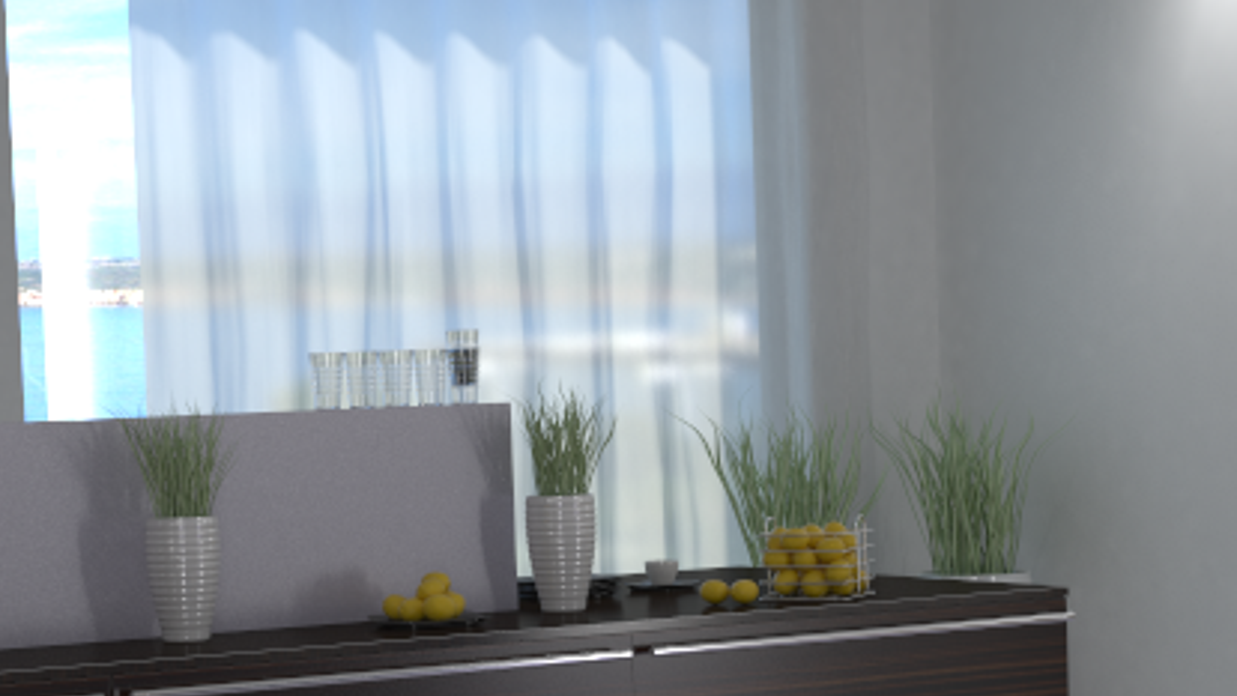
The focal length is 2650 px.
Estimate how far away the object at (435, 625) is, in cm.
538.2
